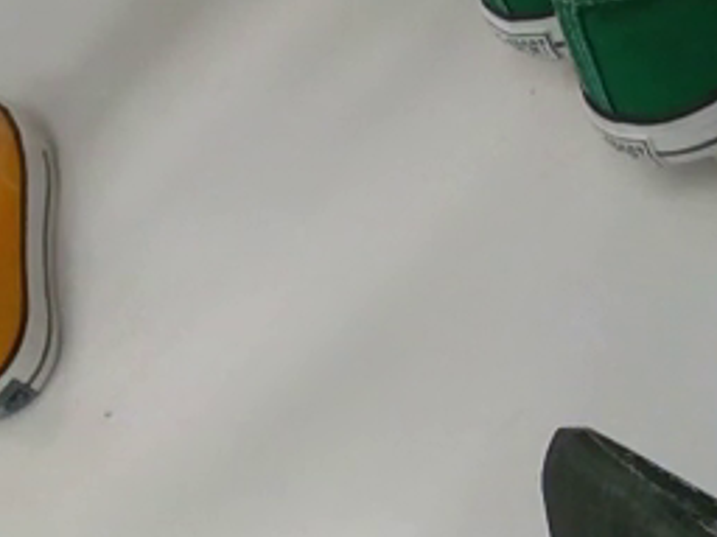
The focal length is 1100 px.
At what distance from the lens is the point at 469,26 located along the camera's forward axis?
20.82 inches

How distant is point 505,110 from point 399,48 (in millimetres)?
82

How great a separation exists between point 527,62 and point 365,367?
0.156 meters

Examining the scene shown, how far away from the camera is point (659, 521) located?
0.114 m

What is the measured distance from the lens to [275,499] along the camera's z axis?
43.3cm

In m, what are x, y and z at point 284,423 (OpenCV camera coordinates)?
(-0.031, 0.064, 0.452)

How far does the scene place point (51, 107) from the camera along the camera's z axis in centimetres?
68.8

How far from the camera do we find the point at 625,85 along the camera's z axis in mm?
369

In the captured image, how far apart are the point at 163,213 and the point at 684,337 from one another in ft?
0.934

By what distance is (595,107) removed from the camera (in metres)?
0.389

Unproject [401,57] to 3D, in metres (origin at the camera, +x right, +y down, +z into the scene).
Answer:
(0.020, -0.102, 0.541)

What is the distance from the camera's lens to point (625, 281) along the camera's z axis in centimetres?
41.0

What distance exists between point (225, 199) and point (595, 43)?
9.40 inches

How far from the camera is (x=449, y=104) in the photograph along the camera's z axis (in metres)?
0.507

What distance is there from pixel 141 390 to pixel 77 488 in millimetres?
54

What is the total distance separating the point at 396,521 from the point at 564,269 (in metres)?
0.114

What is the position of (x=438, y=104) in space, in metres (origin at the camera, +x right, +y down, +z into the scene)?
(0.035, -0.074, 0.510)

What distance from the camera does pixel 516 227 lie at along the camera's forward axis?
449mm
